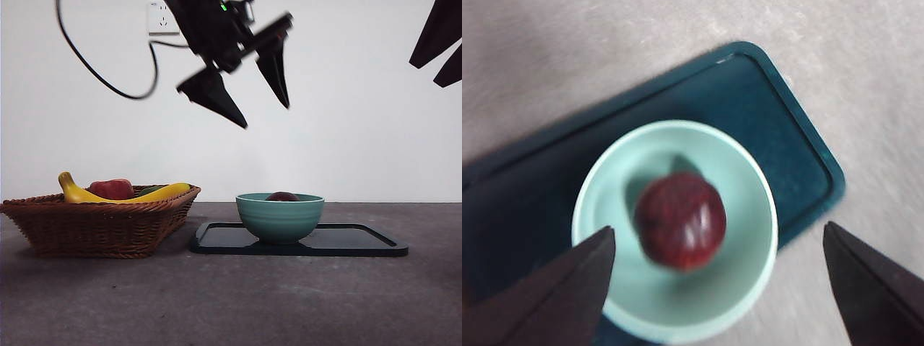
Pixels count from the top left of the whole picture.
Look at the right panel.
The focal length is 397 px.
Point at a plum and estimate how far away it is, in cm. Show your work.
Location: (681, 221)
Edges: (666, 176), (696, 267)
Size in the image = √((696 − 666)² + (267 − 176)²) = 96 px
Real size ≈ 5.9 cm
Distance from the camera = focal length × real size / size in the image = 397 × 5.9 / 96 = 24.4 cm
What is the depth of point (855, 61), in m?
0.38
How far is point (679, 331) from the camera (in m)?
0.22
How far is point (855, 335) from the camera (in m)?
0.10
